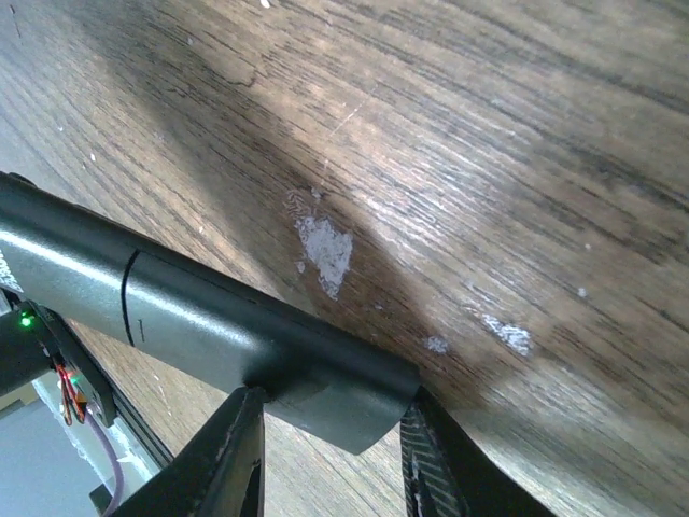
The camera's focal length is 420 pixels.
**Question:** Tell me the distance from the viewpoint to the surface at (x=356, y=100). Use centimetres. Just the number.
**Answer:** 7.5

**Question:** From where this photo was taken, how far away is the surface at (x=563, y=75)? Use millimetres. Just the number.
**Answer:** 54

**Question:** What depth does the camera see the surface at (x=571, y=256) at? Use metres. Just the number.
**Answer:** 0.062

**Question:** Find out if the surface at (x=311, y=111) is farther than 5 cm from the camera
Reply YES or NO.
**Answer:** YES

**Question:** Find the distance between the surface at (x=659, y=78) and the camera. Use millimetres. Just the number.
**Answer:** 48

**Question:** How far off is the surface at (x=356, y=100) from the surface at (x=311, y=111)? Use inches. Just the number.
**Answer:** 0.5

